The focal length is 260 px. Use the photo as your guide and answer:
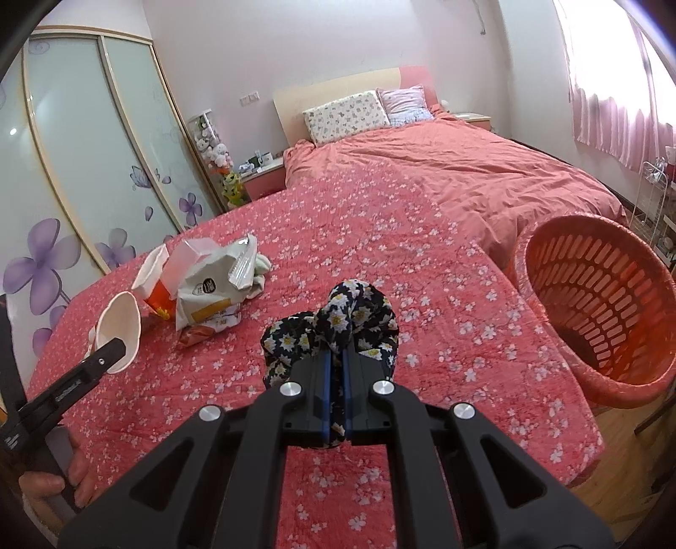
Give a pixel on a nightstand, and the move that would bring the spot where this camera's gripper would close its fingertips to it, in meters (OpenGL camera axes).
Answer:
(262, 177), offset (-0.618, 0.856, -1.854)

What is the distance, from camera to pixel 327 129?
1.885m

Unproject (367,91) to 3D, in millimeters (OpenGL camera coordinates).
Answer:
(266, 1586, -1820)

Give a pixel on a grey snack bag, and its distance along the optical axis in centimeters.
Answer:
(216,286), 25.2 centimeters

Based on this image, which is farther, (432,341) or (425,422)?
(432,341)

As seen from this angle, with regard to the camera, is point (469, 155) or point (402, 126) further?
point (402, 126)

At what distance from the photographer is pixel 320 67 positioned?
176.3 cm

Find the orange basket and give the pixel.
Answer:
[601, 312]

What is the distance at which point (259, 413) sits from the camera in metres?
0.067

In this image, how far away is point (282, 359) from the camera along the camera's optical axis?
130mm

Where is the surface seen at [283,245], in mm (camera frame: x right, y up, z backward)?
(-74, 42, -354)

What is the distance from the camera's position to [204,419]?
61 mm

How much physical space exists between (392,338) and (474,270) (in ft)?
0.472

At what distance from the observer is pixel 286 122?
1970 mm

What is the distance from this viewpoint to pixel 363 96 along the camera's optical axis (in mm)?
1824

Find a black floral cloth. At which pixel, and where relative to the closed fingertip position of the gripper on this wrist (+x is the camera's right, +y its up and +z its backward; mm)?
(338, 320), offset (-1, 17, 18)

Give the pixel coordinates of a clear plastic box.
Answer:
(190, 262)

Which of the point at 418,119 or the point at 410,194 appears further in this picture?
the point at 418,119

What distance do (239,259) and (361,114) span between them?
2107mm

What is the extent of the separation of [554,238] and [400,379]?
0.304m

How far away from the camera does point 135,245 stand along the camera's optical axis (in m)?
1.161

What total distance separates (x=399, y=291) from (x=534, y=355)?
0.133 meters
